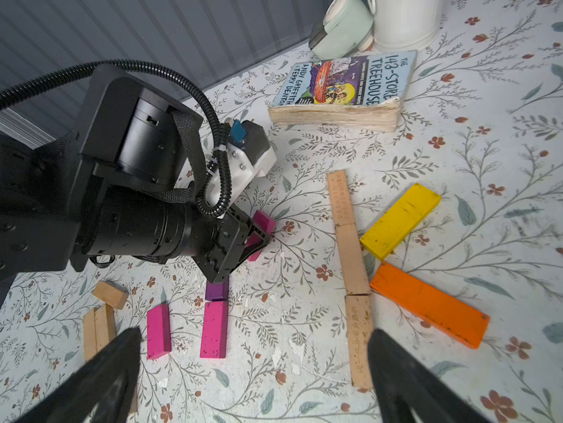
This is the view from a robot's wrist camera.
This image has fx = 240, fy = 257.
- how far is the yellow block near (399, 219) from the orange block near (428, 303) in real life
Give it in metres.
- It comes to 0.082 m.
- how far is the spot at (494, 114) from the spot at (399, 101) in real life
Give it in metres.
- It comes to 0.107 m.
- how far is the spot at (417, 169) from the spot at (40, 20) in real life
Give it in metres.
- It comes to 0.761 m.
- how far is the spot at (220, 63) from the spot at (300, 204) in real life
Give it in metres.
- It comes to 0.419 m.
- What distance is the yellow block near (399, 219) from the camera at in metres?
- Somewhere near 0.280 m.
- Say the depth of the orange block near (428, 303). Give it in metres.
- The camera is 0.240 m from the orange block near (428, 303).
- What's the depth to the spot at (289, 15) in metres?
- About 0.484 m from the camera.
